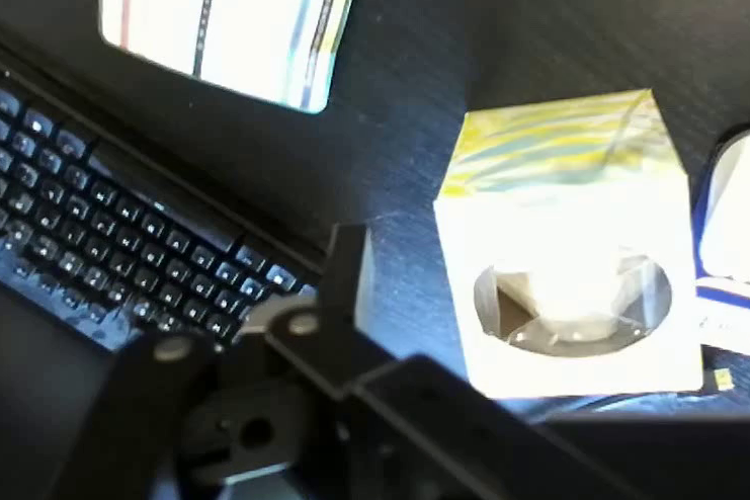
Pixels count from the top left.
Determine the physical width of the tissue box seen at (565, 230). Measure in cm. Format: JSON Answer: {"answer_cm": 11.0}
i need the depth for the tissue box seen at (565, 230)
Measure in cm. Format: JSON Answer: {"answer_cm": 32.9}
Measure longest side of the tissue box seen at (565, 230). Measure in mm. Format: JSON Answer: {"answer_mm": 159}
